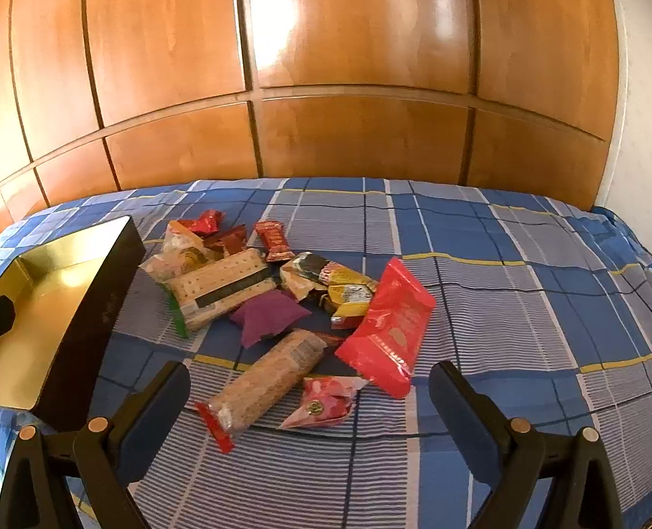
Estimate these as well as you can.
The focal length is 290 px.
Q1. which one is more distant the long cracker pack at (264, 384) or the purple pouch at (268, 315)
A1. The purple pouch.

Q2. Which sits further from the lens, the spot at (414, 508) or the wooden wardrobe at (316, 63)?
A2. The wooden wardrobe at (316, 63).

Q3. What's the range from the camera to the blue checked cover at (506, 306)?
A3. Approximately 10.0 inches.

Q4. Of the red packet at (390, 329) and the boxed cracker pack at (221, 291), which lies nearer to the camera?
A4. The red packet.

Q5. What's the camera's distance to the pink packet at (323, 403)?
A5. Approximately 6.2 inches.

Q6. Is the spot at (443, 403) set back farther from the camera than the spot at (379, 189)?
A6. No.

